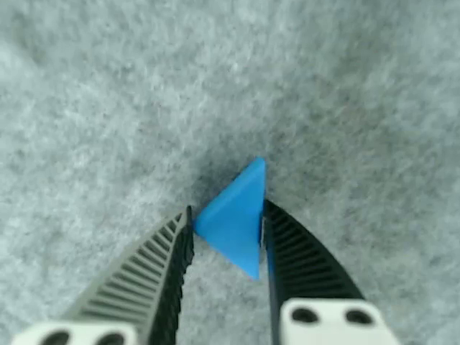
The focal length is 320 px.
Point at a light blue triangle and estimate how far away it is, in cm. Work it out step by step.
Location: (237, 215)
Opposite edges: (198, 214), (261, 218)
Apparent span = sqrt((261 - 198)^2 + (218 - 214)^2) = 63 px
Physical span: about 2.3 cm
Distance = focal length * physical span / apparent span = 320 * 2.3 / 63 = 11.7 cm
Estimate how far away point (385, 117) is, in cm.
10.8
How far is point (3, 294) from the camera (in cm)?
12.9
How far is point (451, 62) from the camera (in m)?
0.10
